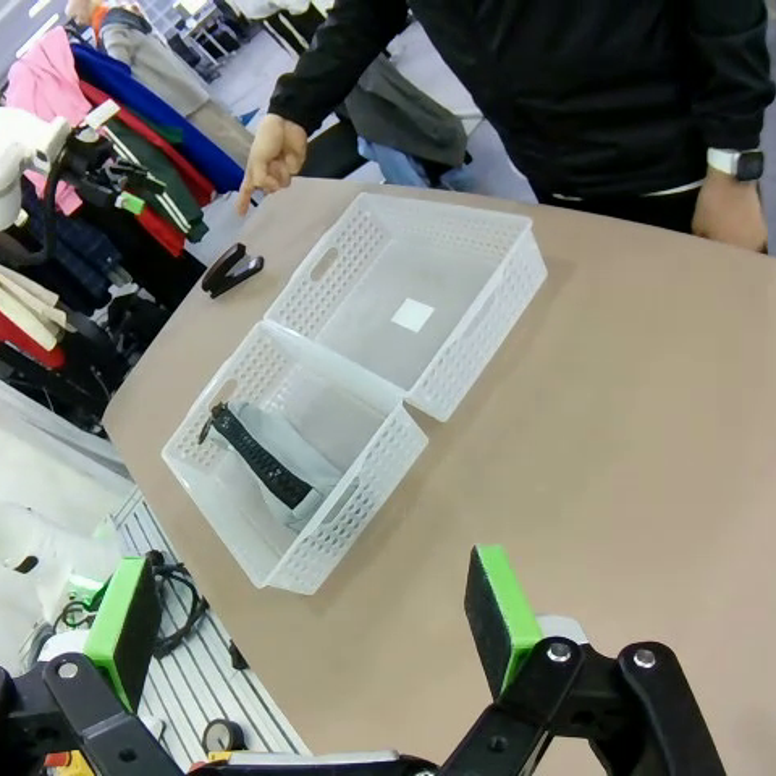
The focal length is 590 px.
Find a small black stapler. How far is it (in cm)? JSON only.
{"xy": [230, 274], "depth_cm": 100.9}
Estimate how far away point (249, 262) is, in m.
0.973
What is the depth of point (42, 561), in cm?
94.0
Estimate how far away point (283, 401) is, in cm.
74.0
